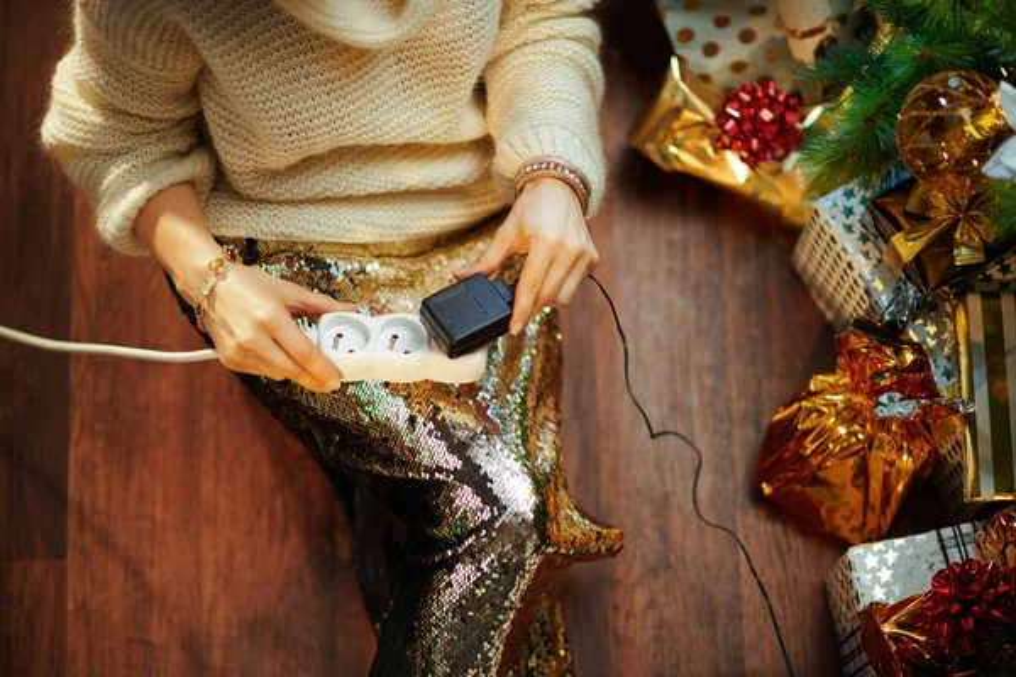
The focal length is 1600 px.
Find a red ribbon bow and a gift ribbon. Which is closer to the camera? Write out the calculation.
Red ribbon bow: at (759, 122), depth ~ 160.0 cm
Gift ribbon: at (945, 222), depth ~ 135.1 cm
Comparison: 135.1 < 160.0
Closer: gift ribbon
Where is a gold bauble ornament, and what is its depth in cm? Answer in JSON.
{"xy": [950, 131], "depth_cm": 121.4}
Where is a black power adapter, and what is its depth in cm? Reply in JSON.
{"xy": [468, 313], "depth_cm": 115.6}
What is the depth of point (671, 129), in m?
1.634
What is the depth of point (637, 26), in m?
1.731
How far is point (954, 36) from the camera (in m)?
1.236
